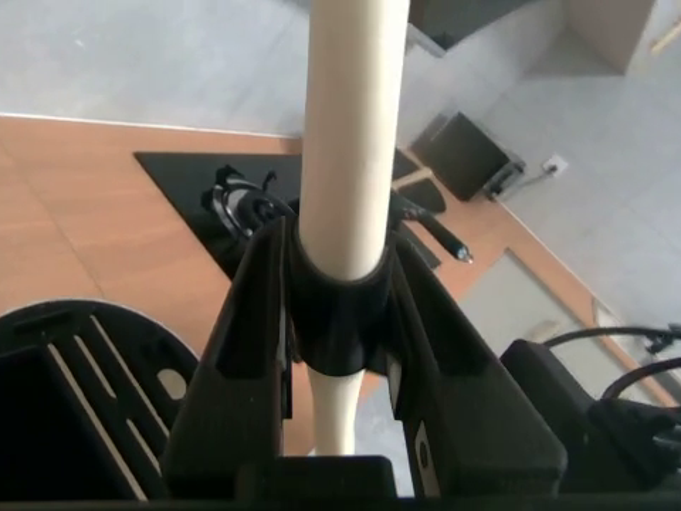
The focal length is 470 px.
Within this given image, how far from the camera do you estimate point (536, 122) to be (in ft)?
6.214

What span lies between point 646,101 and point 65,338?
2039 millimetres

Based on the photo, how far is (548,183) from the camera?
6.123 ft

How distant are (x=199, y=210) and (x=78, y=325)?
1.737ft

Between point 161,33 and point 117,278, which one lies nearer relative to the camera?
point 117,278

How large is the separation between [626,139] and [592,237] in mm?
374

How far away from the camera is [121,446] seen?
0.203 metres

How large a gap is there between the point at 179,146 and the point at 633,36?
132.6 cm

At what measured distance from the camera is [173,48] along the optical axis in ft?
2.408

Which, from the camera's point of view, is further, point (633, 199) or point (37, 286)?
point (633, 199)

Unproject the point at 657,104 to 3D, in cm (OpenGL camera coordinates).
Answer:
(112.1, 53.6, -172.3)

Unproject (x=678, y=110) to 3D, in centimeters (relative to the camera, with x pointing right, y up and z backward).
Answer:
(117.7, 50.7, -170.1)

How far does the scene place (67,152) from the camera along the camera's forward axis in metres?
0.625

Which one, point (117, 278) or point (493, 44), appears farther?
point (493, 44)

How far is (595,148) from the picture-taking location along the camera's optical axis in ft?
6.004

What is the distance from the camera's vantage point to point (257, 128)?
1056 millimetres

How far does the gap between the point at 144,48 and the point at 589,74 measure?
5.550 feet

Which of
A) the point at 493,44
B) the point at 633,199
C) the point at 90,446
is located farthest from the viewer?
the point at 633,199

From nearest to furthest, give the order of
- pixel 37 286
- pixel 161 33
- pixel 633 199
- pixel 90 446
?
pixel 90 446
pixel 37 286
pixel 161 33
pixel 633 199

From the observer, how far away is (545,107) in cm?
187.7

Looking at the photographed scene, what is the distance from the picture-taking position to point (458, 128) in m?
1.644

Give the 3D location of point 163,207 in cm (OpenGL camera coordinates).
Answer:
(-26.9, 7.3, -68.4)

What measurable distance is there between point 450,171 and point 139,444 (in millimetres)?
1563
